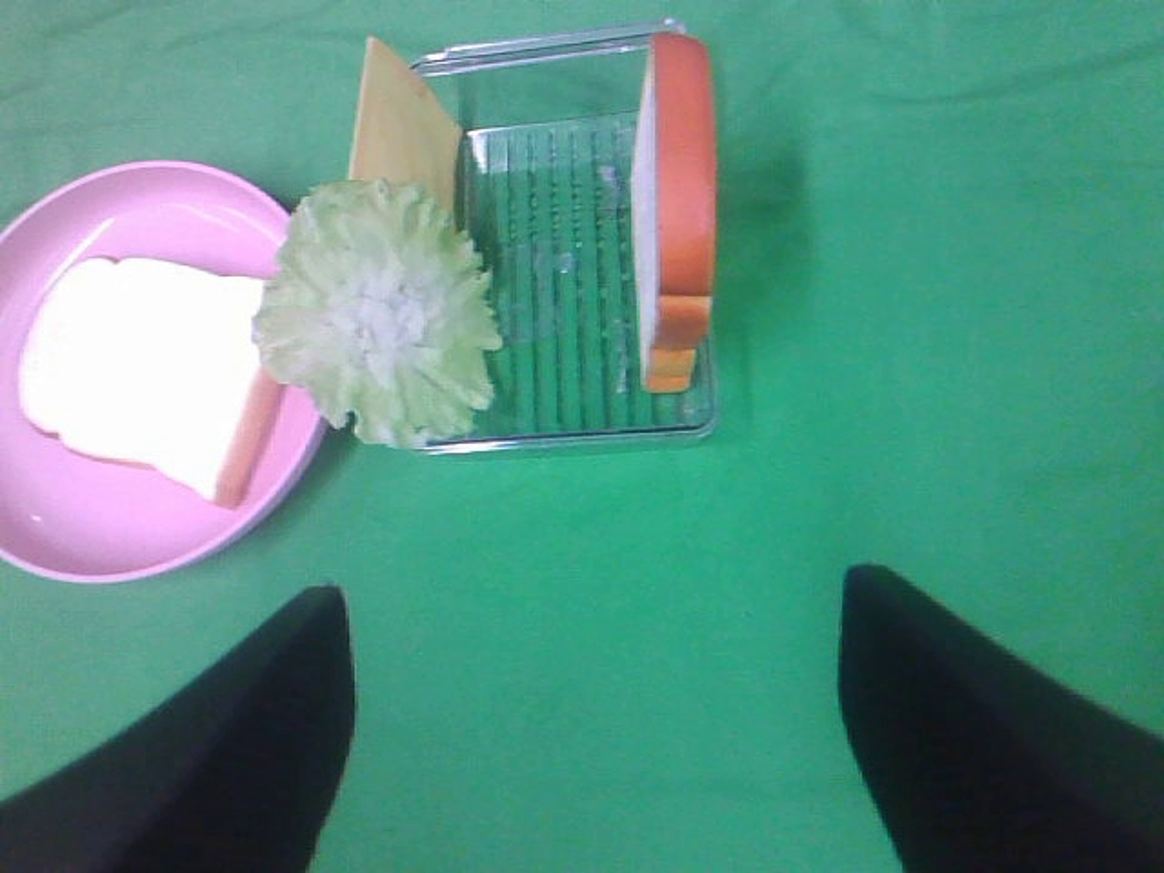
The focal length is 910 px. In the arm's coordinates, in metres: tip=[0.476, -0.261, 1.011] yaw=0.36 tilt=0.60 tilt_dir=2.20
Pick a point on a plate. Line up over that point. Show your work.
Plate: pixel (82, 519)
Going straight down, the gripper lands at: (681, 608)
Gap right in the picture ≈ -0.280 m
Gap up in the picture ≈ 0.042 m
Picture right, in the arm's axes = (cos(yaw), sin(yaw)) = (cos(0.36), sin(0.36)) = (0.936, 0.352)
Picture up, in the arm's axes = (-sin(yaw), cos(yaw)) = (-0.352, 0.936)
Move = gap right · picture right + gap up · picture up = -0.280 · (0.936, 0.352) + 0.042 · (-0.352, 0.936) = (-0.277, -0.059) m
Target = tip + move = (0.476, -0.261) + (-0.277, -0.059) = (0.199, -0.320) m
Length of the move = √((-0.277)² + (-0.059)²) = 0.283 m
Lined up before moving (within 0.02 m)? 0.283 ≥ 0.02, so no
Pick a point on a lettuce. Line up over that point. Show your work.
Lettuce: pixel (373, 319)
Going straight down, the gripper lands at: (681, 608)
Gap right in the picture ≈ -0.122 m
Gap up in the picture ≈ 0.119 m
Picture right, in the arm's axes = (cos(yaw), sin(yaw)) = (cos(0.36), sin(0.36)) = (0.936, 0.352)
Picture up, in the arm's axes = (-sin(yaw), cos(yaw)) = (-0.352, 0.936)
Move = gap right · picture right + gap up · picture up = -0.122 · (0.936, 0.352) + 0.119 · (-0.352, 0.936) = (-0.156, 0.068) m
Target = tip + move = (0.476, -0.261) + (-0.156, 0.068) = (0.320, -0.193) m
Length of the move = √((-0.156)² + 0.068²) = 0.170 m
Lined up before moving (within 0.02 m)? 0.170 ≥ 0.02, so no
